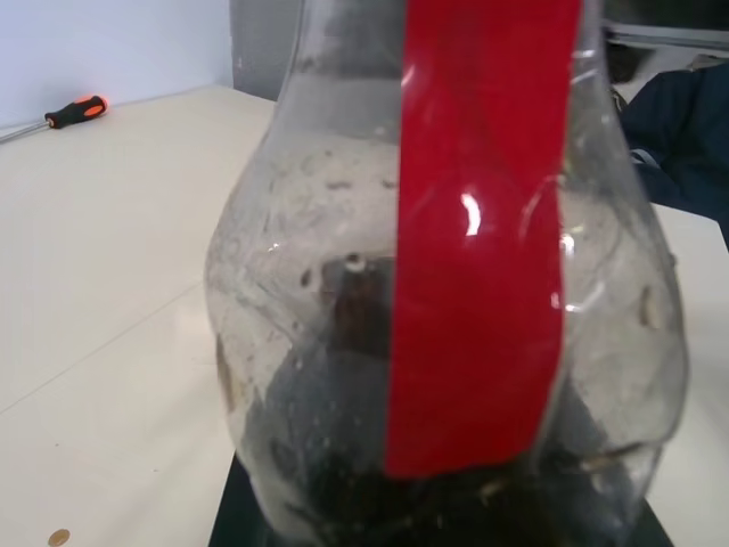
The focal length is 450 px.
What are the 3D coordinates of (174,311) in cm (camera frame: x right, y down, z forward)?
(-13.8, 2.5, 32.9)

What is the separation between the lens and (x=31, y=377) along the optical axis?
0.268 meters

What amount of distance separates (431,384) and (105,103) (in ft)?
2.491

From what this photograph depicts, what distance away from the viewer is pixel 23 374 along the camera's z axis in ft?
0.886

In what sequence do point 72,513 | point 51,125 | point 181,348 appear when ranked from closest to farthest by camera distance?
1. point 72,513
2. point 181,348
3. point 51,125

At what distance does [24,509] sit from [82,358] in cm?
9.7

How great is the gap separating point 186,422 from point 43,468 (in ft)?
0.226

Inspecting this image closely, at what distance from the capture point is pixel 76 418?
0.817ft

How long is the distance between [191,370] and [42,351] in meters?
0.097

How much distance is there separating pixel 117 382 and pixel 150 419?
0.128 feet

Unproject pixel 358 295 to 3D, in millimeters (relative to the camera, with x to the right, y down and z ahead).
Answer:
(-2, 5, 131)

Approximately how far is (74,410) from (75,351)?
50 mm

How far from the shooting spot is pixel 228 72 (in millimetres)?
869

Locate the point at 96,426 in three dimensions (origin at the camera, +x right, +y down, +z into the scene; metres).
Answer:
(-0.147, 0.082, 0.246)

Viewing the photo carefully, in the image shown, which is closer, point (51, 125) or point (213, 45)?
point (51, 125)

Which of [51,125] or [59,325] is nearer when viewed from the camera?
[59,325]

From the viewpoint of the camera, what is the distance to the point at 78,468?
226 mm

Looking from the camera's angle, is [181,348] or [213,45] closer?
[181,348]

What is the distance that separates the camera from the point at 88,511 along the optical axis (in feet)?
0.691

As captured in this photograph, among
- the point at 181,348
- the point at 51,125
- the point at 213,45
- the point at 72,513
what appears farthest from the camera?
the point at 213,45

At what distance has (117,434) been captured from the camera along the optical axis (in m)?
0.243

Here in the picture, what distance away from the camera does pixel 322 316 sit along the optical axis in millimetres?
131

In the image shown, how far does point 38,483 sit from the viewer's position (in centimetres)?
21.9
